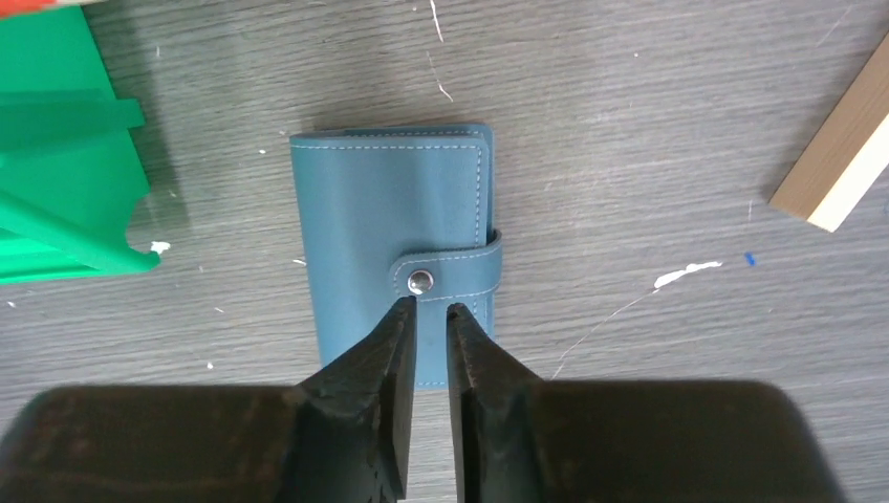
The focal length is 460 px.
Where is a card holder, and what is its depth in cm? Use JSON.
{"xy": [393, 182], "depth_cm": 15.3}
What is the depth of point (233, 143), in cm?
18.1
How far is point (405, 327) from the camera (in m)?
0.12
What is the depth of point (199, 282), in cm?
20.5
